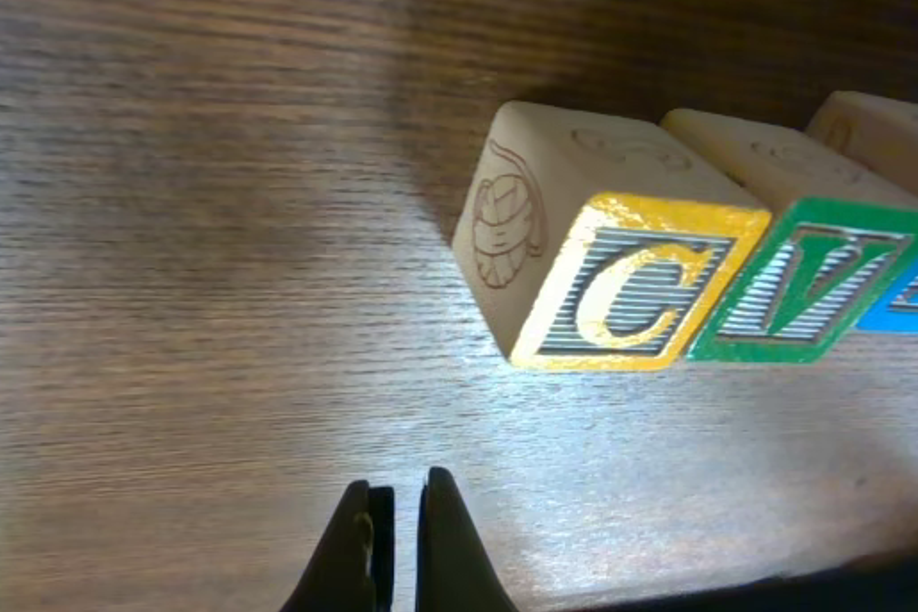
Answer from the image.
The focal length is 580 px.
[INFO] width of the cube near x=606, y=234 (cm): 4
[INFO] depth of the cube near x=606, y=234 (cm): 7
